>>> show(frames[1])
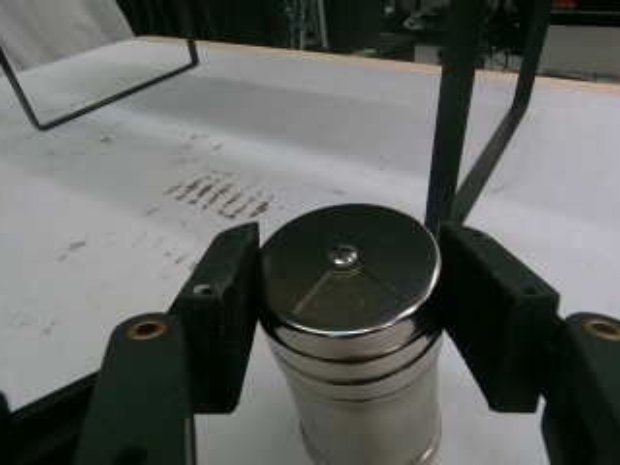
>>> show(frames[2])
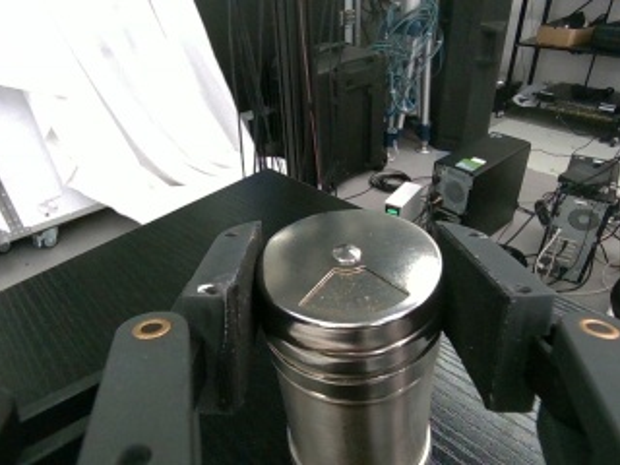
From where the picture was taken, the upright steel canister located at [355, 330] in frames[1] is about 2.7 inches away.
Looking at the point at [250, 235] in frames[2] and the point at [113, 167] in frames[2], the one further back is the point at [113, 167] in frames[2].
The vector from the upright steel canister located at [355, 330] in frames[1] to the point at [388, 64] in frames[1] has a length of 17.0 inches.
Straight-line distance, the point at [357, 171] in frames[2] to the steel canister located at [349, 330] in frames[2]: 83.0 inches.
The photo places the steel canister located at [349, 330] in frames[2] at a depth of 2.7 inches.
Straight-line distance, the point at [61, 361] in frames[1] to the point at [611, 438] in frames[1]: 7.4 inches.
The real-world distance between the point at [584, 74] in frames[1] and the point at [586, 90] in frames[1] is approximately 54.0 inches.
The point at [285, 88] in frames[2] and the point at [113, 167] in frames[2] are 30.4 inches apart.
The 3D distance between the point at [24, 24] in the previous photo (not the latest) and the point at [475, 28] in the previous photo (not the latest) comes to 75.9 inches.
